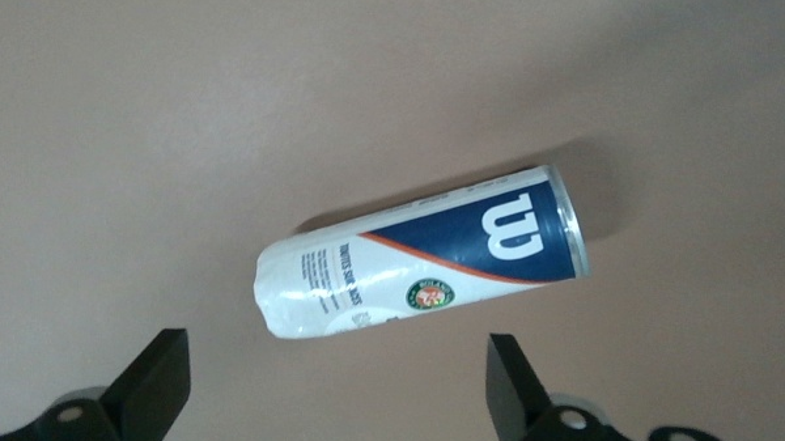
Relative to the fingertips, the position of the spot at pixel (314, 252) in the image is higher.
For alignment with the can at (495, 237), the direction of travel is right.
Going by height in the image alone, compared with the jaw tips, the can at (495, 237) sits higher.
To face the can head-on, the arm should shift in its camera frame up.
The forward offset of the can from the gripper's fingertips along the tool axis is 0.137m.
